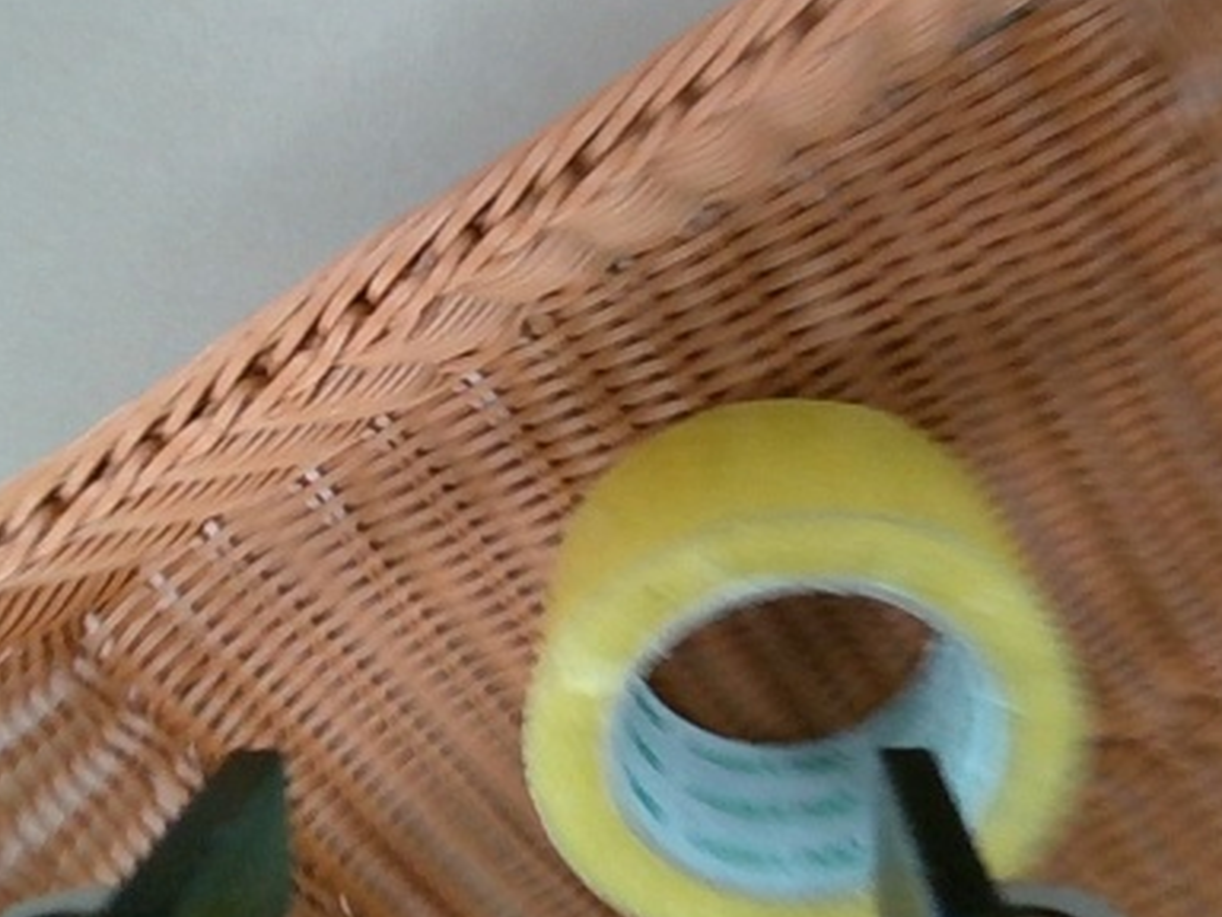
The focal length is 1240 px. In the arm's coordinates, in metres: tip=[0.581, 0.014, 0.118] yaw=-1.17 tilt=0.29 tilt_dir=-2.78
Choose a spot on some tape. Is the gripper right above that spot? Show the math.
Tape: at (723, 842)
Going straight down, the gripper lands at: (617, 407)
Offset right in the picture ≈ 0.023 m
Offset up in the picture ≈ -0.082 m
Picture right, in the arm's axes = (cos(yaw), sin(yaw)) = (cos(-1.17), sin(-1.17)) = (0.390, -0.921)
Picture up, in the arm's axes = (-sin(yaw), cos(yaw)) = (0.921, 0.390)
Move = offset right × picture right + offset up × picture up = 0.023 × (0.390, -0.921) + (-0.082) × (0.921, 0.390) = (-0.067, -0.053) m
New position = tip + move = (0.581, 0.014) + (-0.067, -0.053) = (0.514, -0.039) m
Distance to move = √((-0.067)² + (-0.053)²) = 0.085 m
Lined up (within 0.02 m)? 0.085 ≥ 0.02, so no
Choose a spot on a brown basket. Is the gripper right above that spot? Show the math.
Brown basket: at (1134, 163)
Going straight down, the gripper lands at: (617, 407)
Offset right in the picture ≈ 0.111 m
Offset up in the picture ≈ 0.053 m
Picture right, in the arm's axes = (cos(yaw), sin(yaw)) = (cos(-1.17), sin(-1.17)) = (0.390, -0.921)
Picture up, in the arm's axes = (-sin(yaw), cos(yaw)) = (0.921, 0.390)
Move = offset right × picture right + offset up × picture up = 0.111 × (0.390, -0.921) + 0.053 × (0.921, 0.390) = (0.092, -0.082) m
New position = tip + move = (0.581, 0.014) + (0.092, -0.082) = (0.673, -0.068) m
Distance to move = √(0.092² + (-0.082)²) = 0.123 m
Lined up (within 0.02 m)? 0.123 ≥ 0.02, so no
